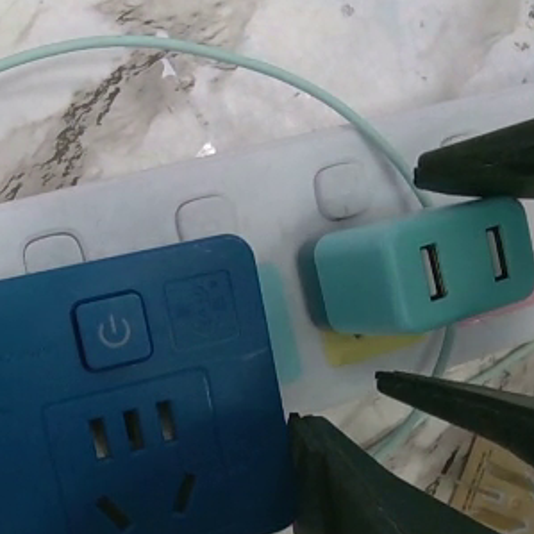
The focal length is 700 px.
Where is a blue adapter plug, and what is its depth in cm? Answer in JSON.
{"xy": [431, 268], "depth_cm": 15.6}
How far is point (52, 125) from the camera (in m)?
0.209
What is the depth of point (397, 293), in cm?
15.5
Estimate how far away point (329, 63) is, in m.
0.229
